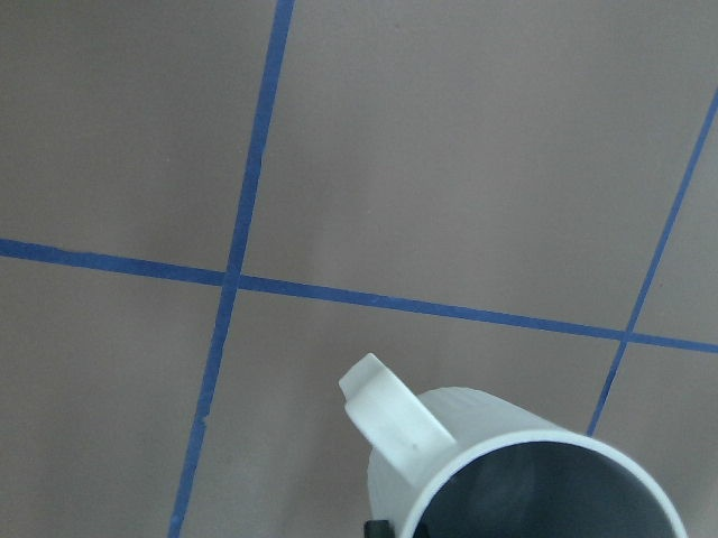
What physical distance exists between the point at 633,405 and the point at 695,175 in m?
0.241

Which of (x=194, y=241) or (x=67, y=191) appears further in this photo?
(x=194, y=241)

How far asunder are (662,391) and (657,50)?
0.350 meters

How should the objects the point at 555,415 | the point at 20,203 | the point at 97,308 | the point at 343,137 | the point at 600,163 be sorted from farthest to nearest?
the point at 555,415
the point at 600,163
the point at 343,137
the point at 97,308
the point at 20,203

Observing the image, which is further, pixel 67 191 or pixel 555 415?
pixel 555 415

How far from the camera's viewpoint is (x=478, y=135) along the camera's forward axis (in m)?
0.388

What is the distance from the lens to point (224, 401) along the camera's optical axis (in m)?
0.368

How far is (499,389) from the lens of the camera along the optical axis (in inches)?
18.45

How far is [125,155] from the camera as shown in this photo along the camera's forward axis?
0.301 meters

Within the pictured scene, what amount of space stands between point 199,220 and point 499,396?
305 millimetres

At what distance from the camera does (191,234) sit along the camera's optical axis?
328mm

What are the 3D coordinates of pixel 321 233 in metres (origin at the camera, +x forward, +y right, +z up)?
(0.362, -0.026, 0.027)

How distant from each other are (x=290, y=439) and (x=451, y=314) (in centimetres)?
16.1

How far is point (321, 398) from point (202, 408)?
0.287 feet

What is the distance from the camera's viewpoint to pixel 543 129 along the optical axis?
40.9 centimetres

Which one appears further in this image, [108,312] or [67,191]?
[108,312]

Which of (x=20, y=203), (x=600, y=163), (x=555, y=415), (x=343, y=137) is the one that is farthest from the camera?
(x=555, y=415)

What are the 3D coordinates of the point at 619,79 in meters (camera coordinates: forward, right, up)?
(0.423, 0.212, 0.157)

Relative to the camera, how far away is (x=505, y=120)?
1.290 ft

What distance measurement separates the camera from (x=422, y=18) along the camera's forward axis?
0.346 meters

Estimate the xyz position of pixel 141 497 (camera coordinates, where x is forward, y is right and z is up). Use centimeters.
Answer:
(36.4, -15.2, -15.8)

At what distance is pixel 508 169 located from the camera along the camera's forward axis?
16.01 inches
